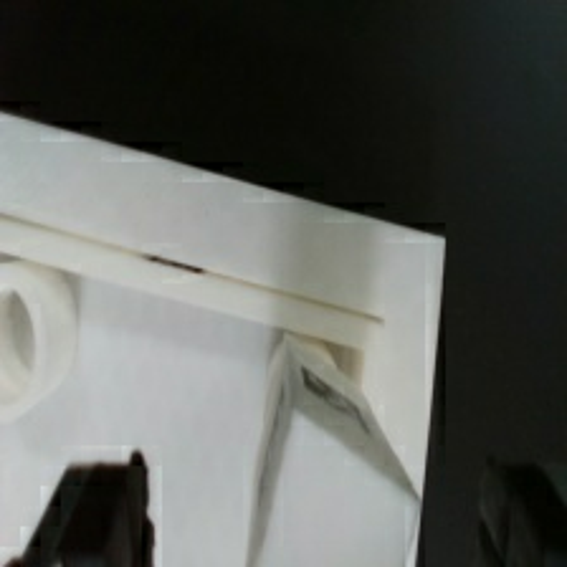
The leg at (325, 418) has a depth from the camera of 0.097 meters.
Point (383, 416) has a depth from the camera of 0.154 meters.
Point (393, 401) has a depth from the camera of 0.154 meters.
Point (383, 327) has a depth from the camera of 0.154 meters.
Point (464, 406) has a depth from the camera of 0.183 meters.
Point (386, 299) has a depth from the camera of 0.153 meters.
